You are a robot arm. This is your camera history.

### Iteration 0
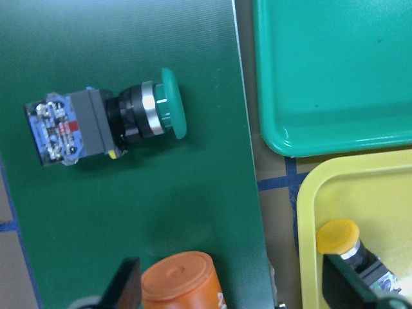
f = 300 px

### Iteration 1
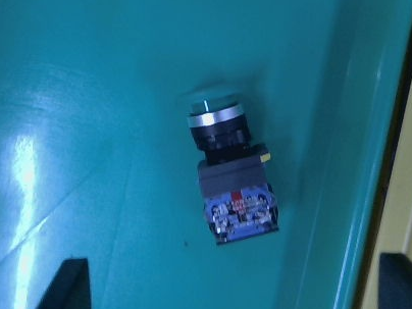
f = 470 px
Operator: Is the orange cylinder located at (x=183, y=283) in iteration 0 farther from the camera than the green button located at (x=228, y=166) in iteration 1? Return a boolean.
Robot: false
